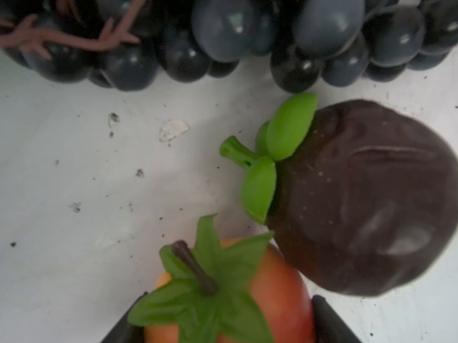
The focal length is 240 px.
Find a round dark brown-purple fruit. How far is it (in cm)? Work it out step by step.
Pixel: (367, 201)
Edges: (306, 277), (423, 124)
Size in pixels = √((423 - 306)² + (277 - 124)²) = 193 px
True size ≈ 5.1 cm
Depth = focal length · true size / size in pixels = 240 · 5.1 / 193 = 6.3 cm
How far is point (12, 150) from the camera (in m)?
0.096
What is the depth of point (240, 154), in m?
0.088
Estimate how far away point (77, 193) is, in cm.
10.2
